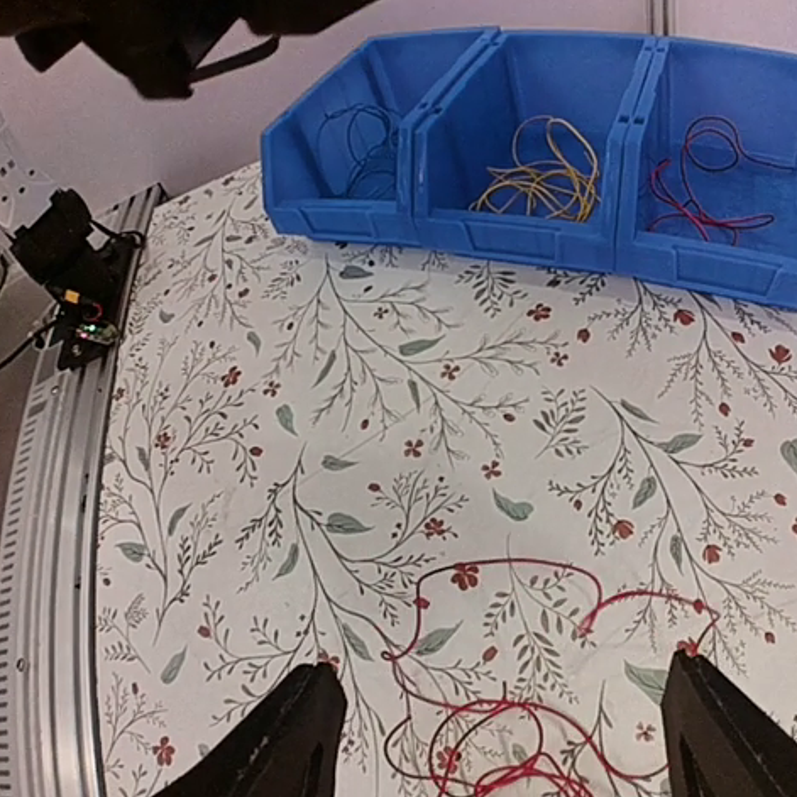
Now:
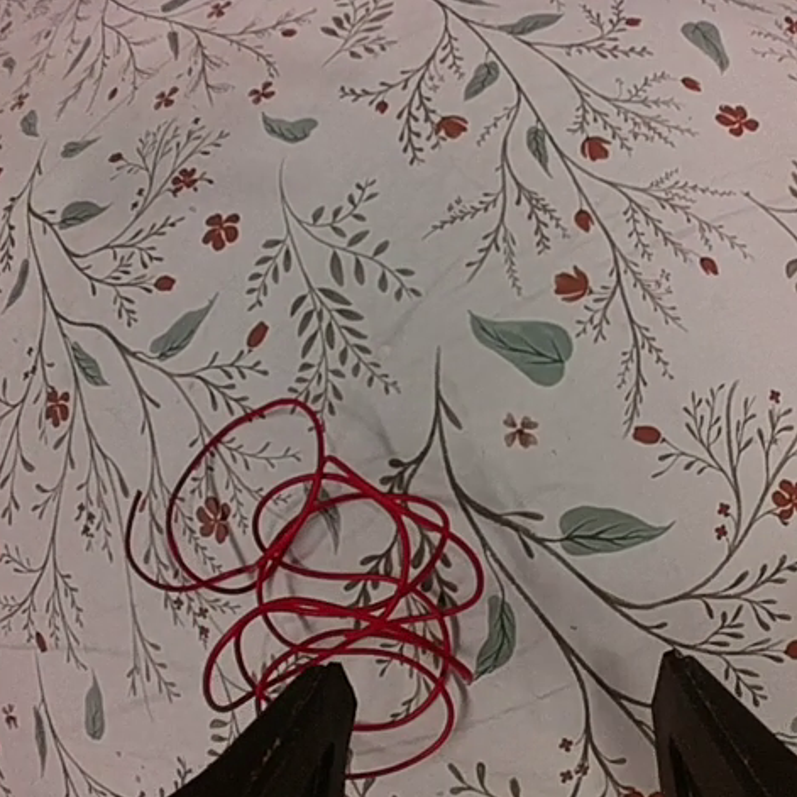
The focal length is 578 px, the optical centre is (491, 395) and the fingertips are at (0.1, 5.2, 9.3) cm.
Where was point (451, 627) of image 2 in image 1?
out of view
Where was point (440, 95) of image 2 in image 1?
[617, 501]
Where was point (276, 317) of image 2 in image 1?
[503, 645]
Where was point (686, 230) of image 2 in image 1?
[759, 614]
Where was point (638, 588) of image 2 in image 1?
out of view
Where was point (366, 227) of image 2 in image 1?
[565, 596]
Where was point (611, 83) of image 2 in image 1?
[728, 500]
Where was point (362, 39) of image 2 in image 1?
[564, 439]
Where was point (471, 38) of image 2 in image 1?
[639, 452]
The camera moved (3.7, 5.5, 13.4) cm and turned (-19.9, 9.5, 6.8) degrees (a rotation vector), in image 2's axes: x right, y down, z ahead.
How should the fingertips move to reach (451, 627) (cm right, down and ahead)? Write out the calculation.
Match in image 1: out of view, so can't triangulate
Depth ~ 15.8 cm
Right of the camera ~ -1.2 cm
Down from the camera ~ 6.7 cm
Offset = (right, down, depth) - fingertips = (-1.2, 6.7, 15.8) - (0.1, 5.2, 9.3) = (-1.3, 1.5, 6.5) cm
Is that point where the fingertips would close? no
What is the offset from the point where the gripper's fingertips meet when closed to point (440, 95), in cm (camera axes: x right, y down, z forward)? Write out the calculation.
Match in image 1: (617, 501)
Lens distortion: too large to triangulate
Depth ~ 20.1 cm
Right of the camera ~ -2.0 cm
Down from the camera ~ -11.5 cm
Offset = (right, down, depth) - fingertips = (-2.0, -11.5, 20.1) - (0.1, 5.2, 9.3) = (-2.1, -16.7, 10.8) cm
Is that point where the fingertips would close? no
